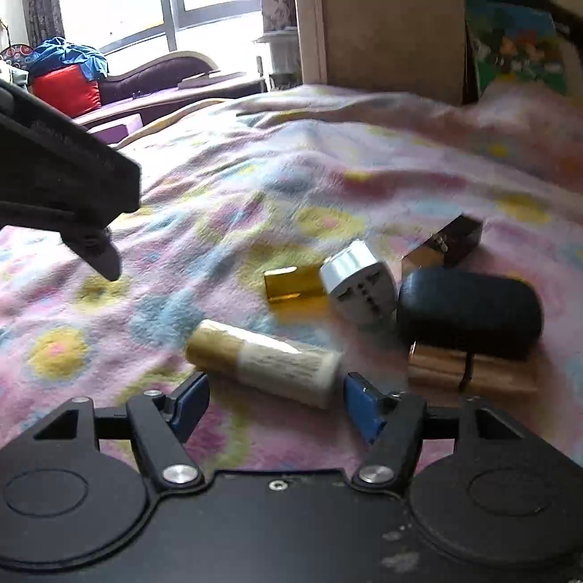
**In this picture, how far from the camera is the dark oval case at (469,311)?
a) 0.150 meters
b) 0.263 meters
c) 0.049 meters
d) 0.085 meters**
a) 0.150 meters

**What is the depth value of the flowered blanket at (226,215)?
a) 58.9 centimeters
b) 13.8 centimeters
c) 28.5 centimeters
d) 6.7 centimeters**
c) 28.5 centimeters

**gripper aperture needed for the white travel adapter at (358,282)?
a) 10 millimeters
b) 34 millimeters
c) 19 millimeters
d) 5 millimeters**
b) 34 millimeters

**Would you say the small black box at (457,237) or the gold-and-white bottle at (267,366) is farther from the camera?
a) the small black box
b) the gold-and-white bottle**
a) the small black box

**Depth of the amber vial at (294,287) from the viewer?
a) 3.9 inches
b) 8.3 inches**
b) 8.3 inches

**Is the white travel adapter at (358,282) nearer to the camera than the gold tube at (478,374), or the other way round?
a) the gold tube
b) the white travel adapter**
a) the gold tube

